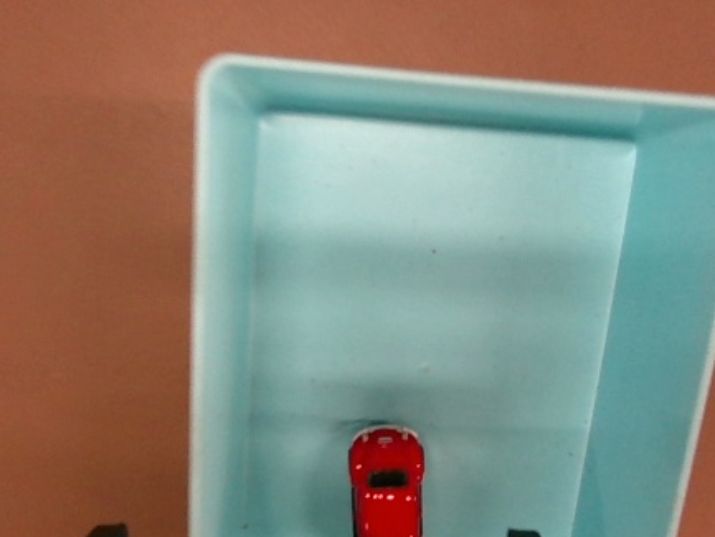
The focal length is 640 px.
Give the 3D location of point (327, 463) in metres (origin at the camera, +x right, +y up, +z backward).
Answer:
(-0.019, -0.125, -0.400)

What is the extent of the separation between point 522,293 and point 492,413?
78mm

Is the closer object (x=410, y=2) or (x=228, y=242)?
(x=228, y=242)

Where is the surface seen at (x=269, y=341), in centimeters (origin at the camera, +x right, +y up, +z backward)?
(-5.3, -4.4, -38.6)

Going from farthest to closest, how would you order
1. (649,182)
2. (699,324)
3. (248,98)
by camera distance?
(649,182) > (248,98) > (699,324)

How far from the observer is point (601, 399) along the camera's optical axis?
15.13 inches

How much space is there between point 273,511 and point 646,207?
0.961 feet

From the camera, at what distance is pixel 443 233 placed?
375mm

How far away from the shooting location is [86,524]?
0.404 metres

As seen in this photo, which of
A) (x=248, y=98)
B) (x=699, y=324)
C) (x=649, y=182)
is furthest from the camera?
(x=649, y=182)

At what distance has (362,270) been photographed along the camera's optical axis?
37.9 centimetres

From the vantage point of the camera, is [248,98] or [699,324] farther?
[248,98]

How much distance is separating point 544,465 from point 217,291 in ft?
0.779

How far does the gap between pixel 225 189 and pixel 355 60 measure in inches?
4.35

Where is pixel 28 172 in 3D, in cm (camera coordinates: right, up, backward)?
(-18.7, 5.4, -36.8)

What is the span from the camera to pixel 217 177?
0.975ft

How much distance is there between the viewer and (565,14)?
357 mm

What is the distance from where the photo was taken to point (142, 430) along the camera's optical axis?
0.394m

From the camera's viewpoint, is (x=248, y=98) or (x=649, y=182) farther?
(x=649, y=182)

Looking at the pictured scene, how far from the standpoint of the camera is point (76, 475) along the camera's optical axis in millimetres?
399

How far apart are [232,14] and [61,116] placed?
0.111 meters

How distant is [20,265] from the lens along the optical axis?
0.377m

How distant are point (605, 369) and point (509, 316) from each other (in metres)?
0.067
